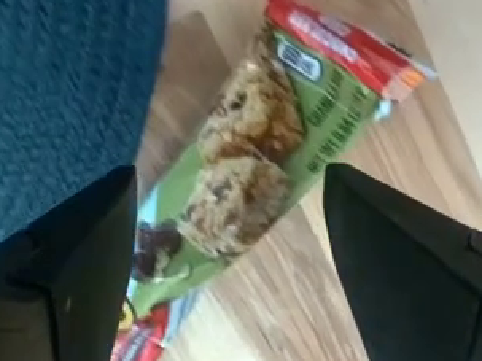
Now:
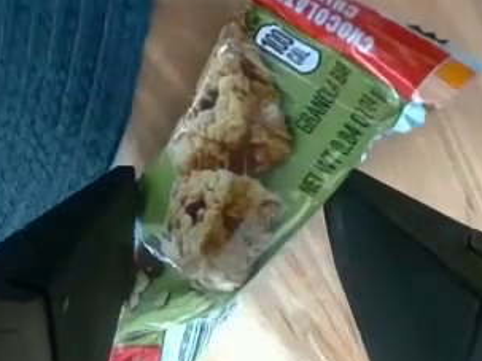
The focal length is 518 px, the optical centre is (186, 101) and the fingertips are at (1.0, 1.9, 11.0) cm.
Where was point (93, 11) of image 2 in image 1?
[111, 72]
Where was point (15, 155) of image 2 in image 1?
[42, 186]
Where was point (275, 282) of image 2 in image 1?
[253, 299]
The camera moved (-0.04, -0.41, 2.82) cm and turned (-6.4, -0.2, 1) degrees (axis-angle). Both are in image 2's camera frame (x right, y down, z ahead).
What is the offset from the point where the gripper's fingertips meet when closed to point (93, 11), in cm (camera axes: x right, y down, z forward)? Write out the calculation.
Same point in image 1: (111, 72)
Lens distortion: small
Corrected for the turn = (111, 72) rotated by (6.4, 0.2, -1) degrees = (111, 15)
Shift in x = 111 − 93 = 18 px
Pixels from centre = 111 − 186 = -75 px
Depth = (focal length × move right − pixels from centre × move ahead) / shift = (518 × (-0.04) − (-75) × 2.82) / 18 = (-20.72 − (-211.5)) / 18 = 190.78 / 18 = 10.6 cm
Right of the camera = (x − centre x) × depth / focal length = (93 − 186) × 10.6 / 518 = -1.9 cm
Down from the camera = (y − centre y) × depth / focal length = (11 − 101) × 10.6 / 518 = -1.8 cm
From the fingertips = (right, down, depth) − fingertips = (-1.9, -1.8, 10.6) − (1.0, 1.9, 11.0) = (-2.9, -3.7, -0.4) cm
Is that point where the fingertips would close? no
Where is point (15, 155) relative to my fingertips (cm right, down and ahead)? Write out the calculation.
Same point in image 1: (42, 186)
Lens distortion: small
Corrected for the turn = (42, 186) rotated by (6.4, 0.2, -1) degrees = (47, 130)
Shift in x = 47 − 15 = 32 px
Pixels from centre = 47 − 186 = -139 px
Depth = (focal length × move right − pixels from centre × move ahead) / shift = (518 × (-0.04) − (-139) × 2.82) / 32 = (-20.72 − (-391.98)) / 32 = 371.26 / 32 = 11.6 cm
Right of the camera = (x − centre x) × depth / focal length = (15 − 186) × 11.6 / 518 = -3.8 cm
Down from the camera = (y − centre y) × depth / focal length = (155 − 101) × 11.6 / 518 = 1.2 cm
From the fingertips = (right, down, depth) − fingertips = (-3.8, 1.2, 11.6) − (1.0, 1.9, 11.0) = (-4.8, -0.7, 0.6) cm
Is that point where the fingertips would close? maybe
